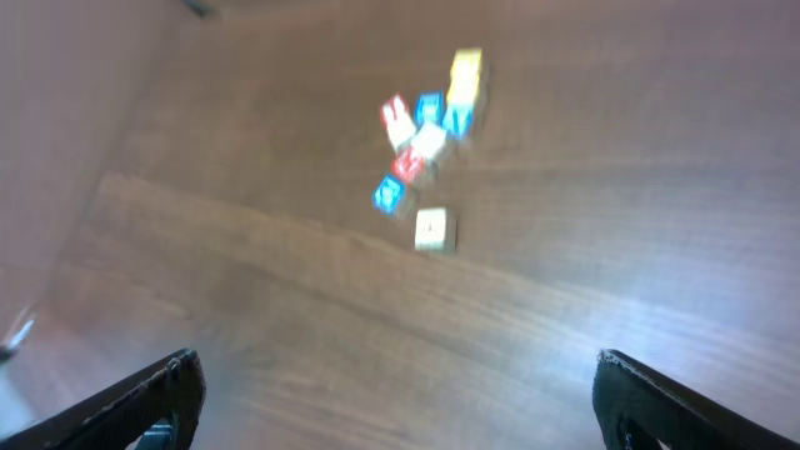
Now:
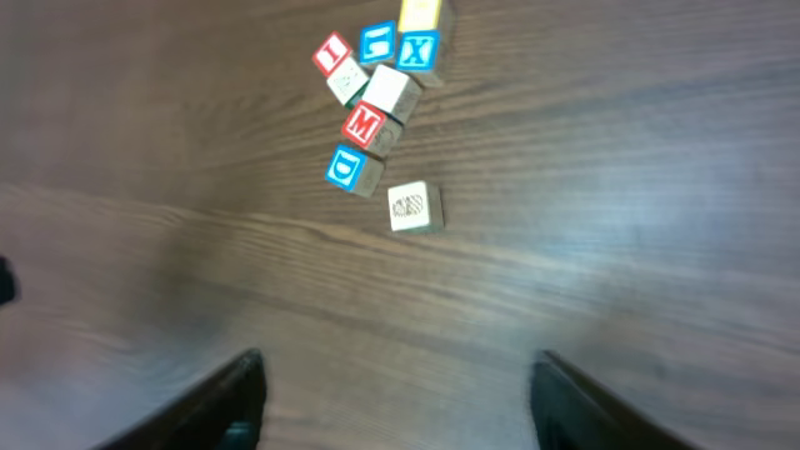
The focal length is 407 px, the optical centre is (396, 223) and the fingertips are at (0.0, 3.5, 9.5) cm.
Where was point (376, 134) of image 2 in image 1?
[415, 172]
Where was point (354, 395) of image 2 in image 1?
[361, 372]
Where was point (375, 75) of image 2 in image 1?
[422, 130]
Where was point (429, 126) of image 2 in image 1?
[457, 172]
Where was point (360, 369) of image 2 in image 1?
[370, 351]
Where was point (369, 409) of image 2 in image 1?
[371, 385]
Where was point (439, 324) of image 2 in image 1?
[438, 322]
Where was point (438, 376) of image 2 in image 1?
[431, 364]
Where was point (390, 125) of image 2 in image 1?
[427, 167]
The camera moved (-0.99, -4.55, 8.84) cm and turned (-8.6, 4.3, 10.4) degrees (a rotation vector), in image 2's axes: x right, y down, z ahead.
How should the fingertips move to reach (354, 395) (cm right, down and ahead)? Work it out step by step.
In image 1: (361, 372)
Lens distortion: small
With the camera's turn undone = (361, 372) rotated by (8.6, -4.3, -10.4) degrees = (353, 313)
Parallax in y = 313 - 395 = -82 px
Pixels from centre = 313 - 223 = 90 px
Depth = (focal length × move down - pixels from centre × move ahead) / parallax = (407 × (-4.55) - 90 × 8.84) / (-82) = (-1851.85 - 795.6) / (-82) = -2647.45 / (-82) = 32.3 cm
Right of the camera = (x - centre x) × depth / focal length = (354 - 396) × 32.3 / 407 = -3.3 cm
Down from the camera = (y - centre y) × depth / focal length = (395 - 223) × 32.3 / 407 = 13.7 cm
Offset = (right, down, depth) - fingertips = (-3.3, 13.7, 32.3) - (0.0, 3.5, 9.5) = (-3.3, 10.2, 22.8) cm
If I closed now, would that point be between the fingertips? no
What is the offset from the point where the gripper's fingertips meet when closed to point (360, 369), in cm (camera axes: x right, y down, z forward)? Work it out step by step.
In image 1: (370, 351)
Lens distortion: small
With the camera's turn undone = (370, 351) rotated by (8.6, -4.3, -10.4) degrees = (358, 292)
Parallax in y = 292 - 369 = -77 px
Pixels from centre = 292 - 223 = 69 px
Depth = (focal length × move down - pixels from centre × move ahead) / parallax = (407 × (-4.55) - 69 × 8.84) / (-77) = (-1851.85 - 609.96) / (-77) = -2461.81 / (-77) = 32.0 cm
Right of the camera = (x - centre x) × depth / focal length = (360 - 396) × 32.0 / 407 = -2.8 cm
Down from the camera = (y - centre y) × depth / focal length = (369 - 223) × 32.0 / 407 = 11.5 cm
Offset = (right, down, depth) - fingertips = (-2.8, 11.5, 32.0) - (0.0, 3.5, 9.5) = (-2.8, 8.0, 22.5) cm
If I closed now, would that point be between the fingertips? no
